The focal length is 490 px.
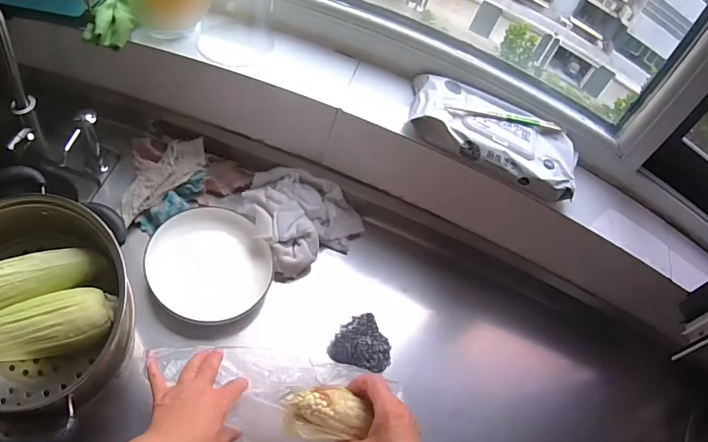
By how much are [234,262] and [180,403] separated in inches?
9.85

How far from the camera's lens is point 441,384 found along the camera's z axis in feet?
2.577

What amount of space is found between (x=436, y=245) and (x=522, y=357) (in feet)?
0.811

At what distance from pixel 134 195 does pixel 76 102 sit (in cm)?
23.5

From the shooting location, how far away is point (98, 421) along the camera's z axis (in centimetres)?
44.3

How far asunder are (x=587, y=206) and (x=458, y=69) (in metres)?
0.282

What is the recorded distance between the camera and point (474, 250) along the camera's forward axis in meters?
0.804

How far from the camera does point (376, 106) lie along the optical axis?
68.4 cm

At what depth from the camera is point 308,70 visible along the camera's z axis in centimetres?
69.3

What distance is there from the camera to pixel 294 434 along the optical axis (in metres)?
0.449

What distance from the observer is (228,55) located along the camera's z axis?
0.669 metres

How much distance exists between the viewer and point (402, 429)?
0.448 m

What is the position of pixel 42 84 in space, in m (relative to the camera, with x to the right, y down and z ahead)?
(-0.527, -0.256, 0.704)

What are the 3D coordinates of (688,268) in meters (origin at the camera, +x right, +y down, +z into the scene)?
(0.598, 0.061, 0.713)

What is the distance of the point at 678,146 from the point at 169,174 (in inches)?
33.59

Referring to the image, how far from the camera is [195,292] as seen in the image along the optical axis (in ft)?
2.003

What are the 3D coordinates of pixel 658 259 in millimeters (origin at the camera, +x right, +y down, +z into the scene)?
(510, 46, 698)
